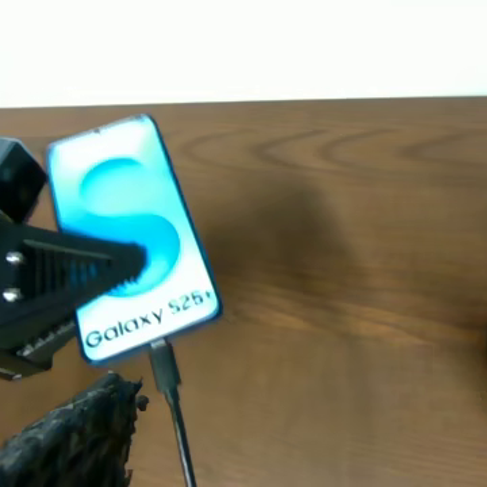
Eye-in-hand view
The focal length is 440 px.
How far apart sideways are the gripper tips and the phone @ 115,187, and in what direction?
114 mm left

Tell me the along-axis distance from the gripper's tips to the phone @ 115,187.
186 mm

